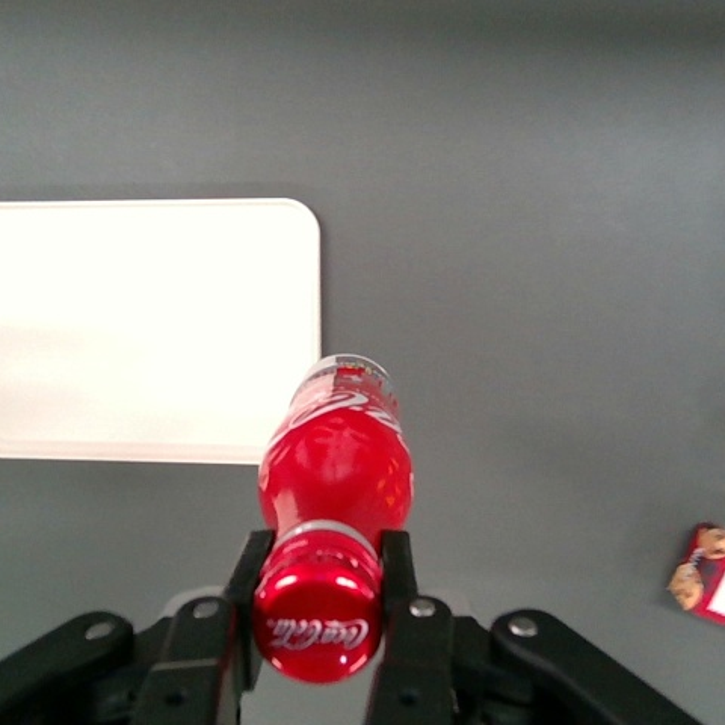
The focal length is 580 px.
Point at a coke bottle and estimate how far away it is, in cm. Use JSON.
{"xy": [336, 468], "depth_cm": 17.2}
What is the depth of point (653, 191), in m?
0.55
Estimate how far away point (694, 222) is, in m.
0.55
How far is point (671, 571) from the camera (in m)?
0.60
